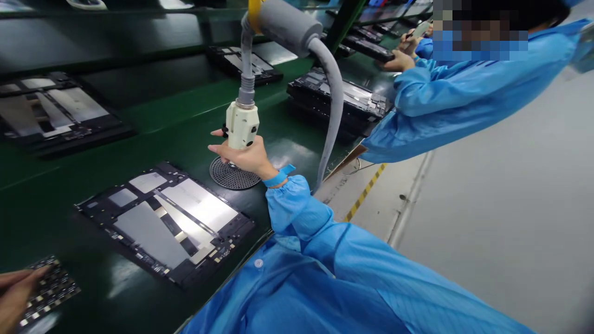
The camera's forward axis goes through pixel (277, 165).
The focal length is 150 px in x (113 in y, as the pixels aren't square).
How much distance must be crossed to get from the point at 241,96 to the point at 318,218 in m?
0.28

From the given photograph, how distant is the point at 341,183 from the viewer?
4.234 feet

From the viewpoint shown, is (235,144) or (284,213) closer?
(235,144)

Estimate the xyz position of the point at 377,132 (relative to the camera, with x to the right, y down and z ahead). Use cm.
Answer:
(54.7, -24.0, 80.8)

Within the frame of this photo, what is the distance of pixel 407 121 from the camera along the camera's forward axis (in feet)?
2.39

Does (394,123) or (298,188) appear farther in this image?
(394,123)

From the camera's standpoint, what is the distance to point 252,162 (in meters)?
0.24

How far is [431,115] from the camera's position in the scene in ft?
2.17

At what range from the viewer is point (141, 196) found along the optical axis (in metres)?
0.26

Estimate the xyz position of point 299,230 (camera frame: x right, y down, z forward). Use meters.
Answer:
(0.041, 0.175, 0.299)

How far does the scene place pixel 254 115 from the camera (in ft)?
0.56

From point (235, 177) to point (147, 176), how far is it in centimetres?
15.7

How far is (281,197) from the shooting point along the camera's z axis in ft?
0.90

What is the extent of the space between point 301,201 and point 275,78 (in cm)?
56.3

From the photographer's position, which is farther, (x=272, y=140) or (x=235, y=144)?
(x=272, y=140)

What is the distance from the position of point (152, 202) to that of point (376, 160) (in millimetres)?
1133

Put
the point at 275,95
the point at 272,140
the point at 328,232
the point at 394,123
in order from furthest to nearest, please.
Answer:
the point at 394,123, the point at 275,95, the point at 272,140, the point at 328,232

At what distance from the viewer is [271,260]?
362 mm

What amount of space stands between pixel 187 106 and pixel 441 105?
85.4cm

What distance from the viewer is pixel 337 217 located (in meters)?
1.15

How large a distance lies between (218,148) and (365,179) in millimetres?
1487

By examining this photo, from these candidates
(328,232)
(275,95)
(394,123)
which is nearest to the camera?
(328,232)

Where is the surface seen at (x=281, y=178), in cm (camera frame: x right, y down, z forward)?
(0.5, 3.2, 26.9)
